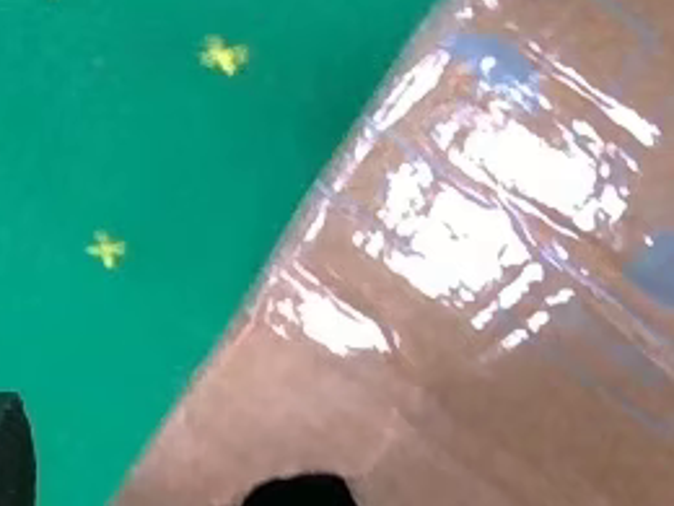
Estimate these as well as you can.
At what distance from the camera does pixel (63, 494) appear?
Approximately 400 mm.
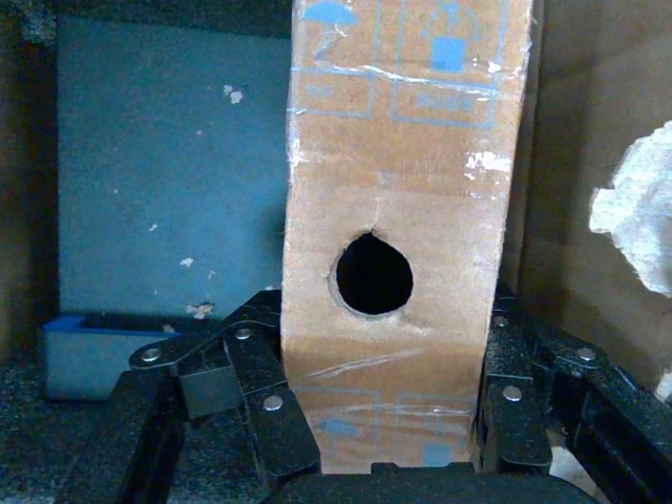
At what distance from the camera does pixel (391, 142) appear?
Approximately 96 mm.
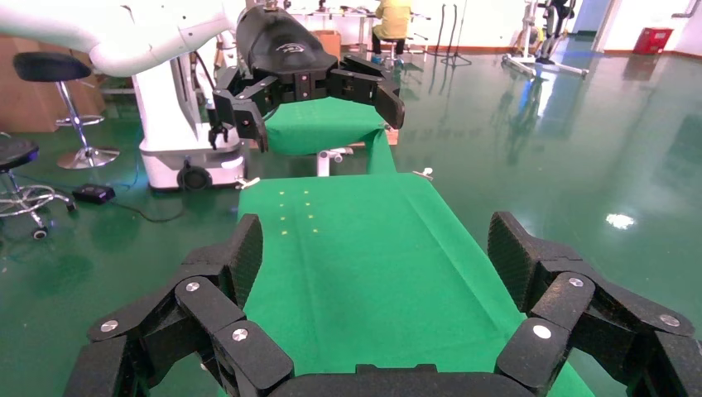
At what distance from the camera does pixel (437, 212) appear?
Approximately 951 mm.
